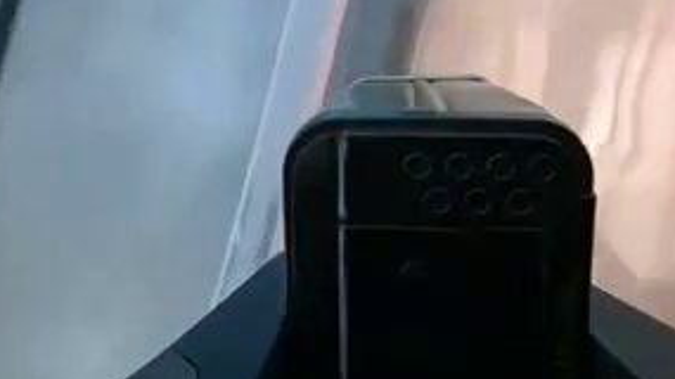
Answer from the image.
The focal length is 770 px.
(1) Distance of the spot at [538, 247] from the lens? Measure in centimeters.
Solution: 7.5 cm
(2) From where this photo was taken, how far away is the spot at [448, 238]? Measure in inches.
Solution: 3.0 in
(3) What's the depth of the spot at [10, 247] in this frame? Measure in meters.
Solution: 1.464 m
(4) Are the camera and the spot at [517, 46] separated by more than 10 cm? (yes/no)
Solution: Yes
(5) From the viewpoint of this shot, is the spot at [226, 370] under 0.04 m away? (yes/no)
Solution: No
